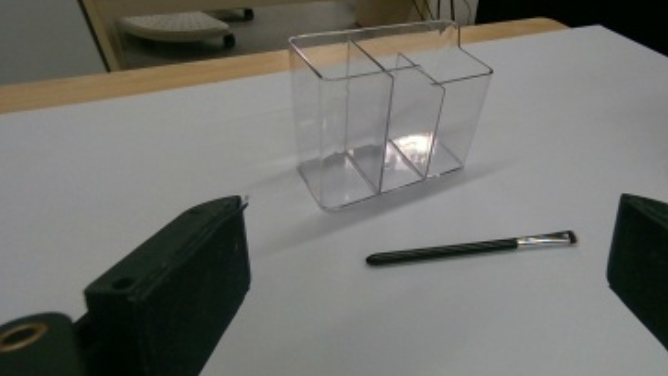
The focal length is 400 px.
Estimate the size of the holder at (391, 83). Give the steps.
Real size ≈ 13.0 cm
Edges: (295, 124), (480, 104)
Size in the image = √((480 - 295)² + (124 - 104)²) = 186 px
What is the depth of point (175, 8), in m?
1.248
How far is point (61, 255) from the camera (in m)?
0.233
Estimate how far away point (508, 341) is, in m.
0.220
